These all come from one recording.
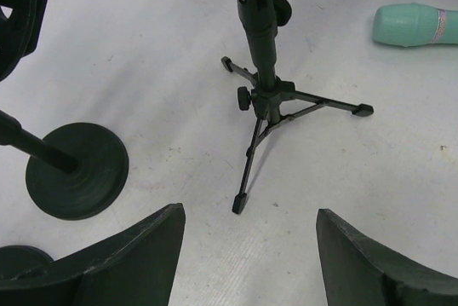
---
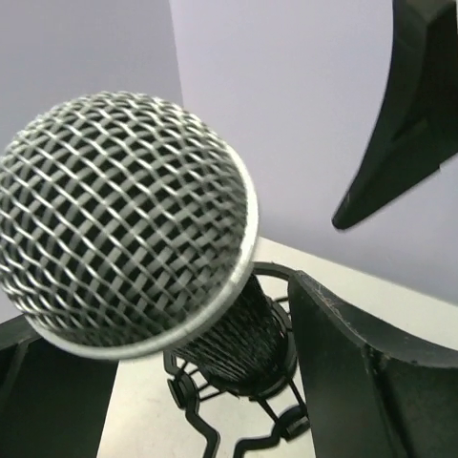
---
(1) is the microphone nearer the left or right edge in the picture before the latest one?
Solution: right
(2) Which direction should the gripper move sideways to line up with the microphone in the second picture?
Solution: left
